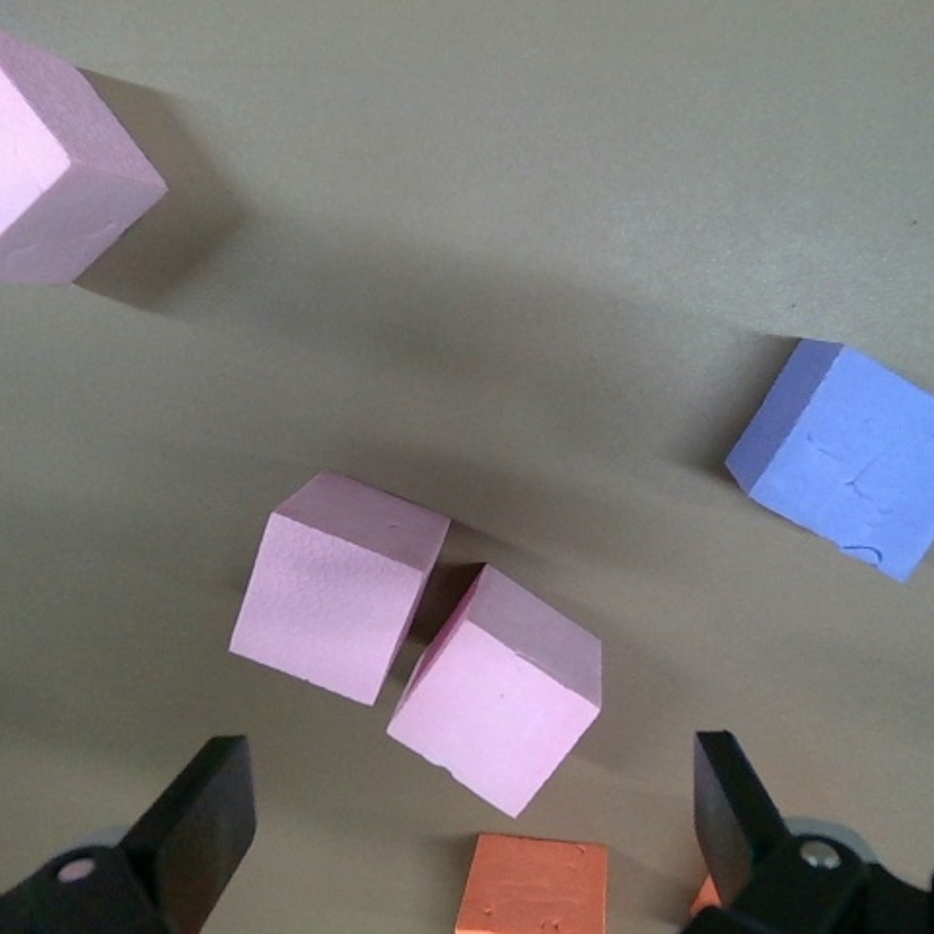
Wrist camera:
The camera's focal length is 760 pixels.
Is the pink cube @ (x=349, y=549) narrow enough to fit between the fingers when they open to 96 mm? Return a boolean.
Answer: true
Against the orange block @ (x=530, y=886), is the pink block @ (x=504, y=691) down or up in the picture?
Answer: up
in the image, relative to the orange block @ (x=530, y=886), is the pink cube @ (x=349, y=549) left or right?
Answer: left
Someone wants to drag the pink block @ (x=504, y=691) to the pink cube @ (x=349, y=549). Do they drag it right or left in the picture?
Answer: left
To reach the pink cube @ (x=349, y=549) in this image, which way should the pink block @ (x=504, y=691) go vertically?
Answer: up
